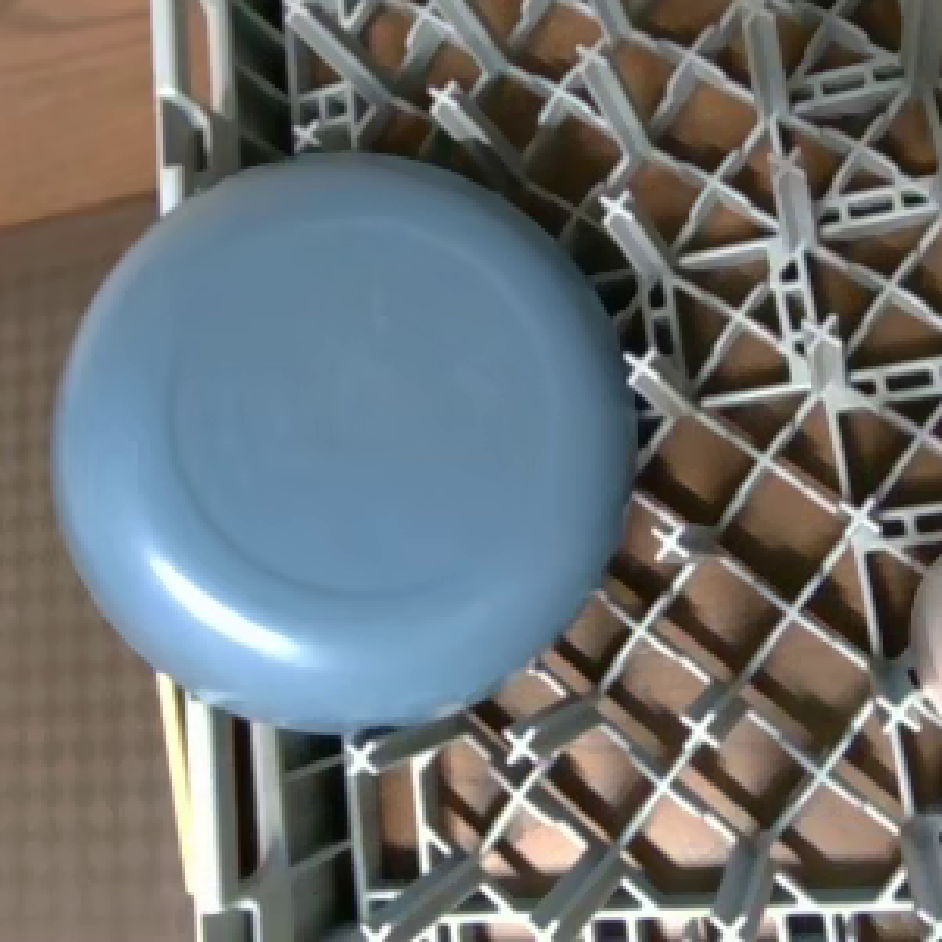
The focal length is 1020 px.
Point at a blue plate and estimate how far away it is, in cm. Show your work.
Pixel: (345, 405)
Opposite edges: (54, 444), (633, 444)
Size in pixels = 633 − 54 = 579 px
Real size ≈ 17.9 cm
Distance = focal length × real size ÷ size in pixels = 1020 × 17.9 ÷ 579 = 31.5 cm
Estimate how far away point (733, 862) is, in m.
0.328
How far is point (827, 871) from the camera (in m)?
0.348
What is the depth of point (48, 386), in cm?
49.7
